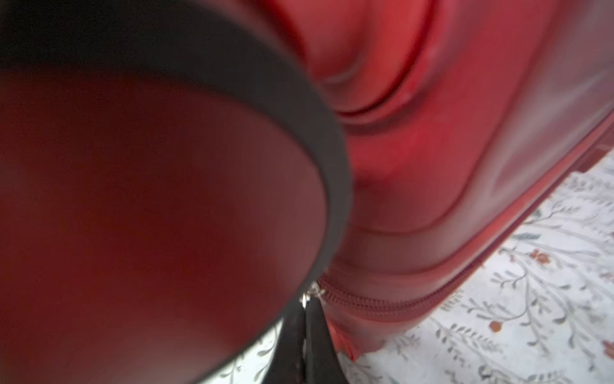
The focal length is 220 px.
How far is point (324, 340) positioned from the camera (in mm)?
70

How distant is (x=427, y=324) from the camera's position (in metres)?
0.18

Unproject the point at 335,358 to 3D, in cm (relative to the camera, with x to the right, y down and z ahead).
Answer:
(0.9, 4.7, 6.4)

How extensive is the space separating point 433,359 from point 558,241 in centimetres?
18.4

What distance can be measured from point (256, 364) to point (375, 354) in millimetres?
97

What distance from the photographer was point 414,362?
16.8 cm

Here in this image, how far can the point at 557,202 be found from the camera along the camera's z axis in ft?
0.82

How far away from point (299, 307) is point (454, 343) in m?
0.17

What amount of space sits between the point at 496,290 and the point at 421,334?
84 mm

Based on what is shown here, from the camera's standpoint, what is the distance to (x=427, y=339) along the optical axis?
176 millimetres

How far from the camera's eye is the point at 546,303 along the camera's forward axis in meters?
0.18

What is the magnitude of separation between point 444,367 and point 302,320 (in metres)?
0.16

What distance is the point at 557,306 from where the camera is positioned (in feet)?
0.60

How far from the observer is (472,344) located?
0.562 ft

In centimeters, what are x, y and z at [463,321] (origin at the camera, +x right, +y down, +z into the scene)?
(13.5, 10.5, 18.2)

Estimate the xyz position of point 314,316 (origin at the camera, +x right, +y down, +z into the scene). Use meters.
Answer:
(0.004, 0.044, 0.080)

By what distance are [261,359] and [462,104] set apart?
0.692ft

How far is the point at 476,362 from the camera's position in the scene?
0.538ft
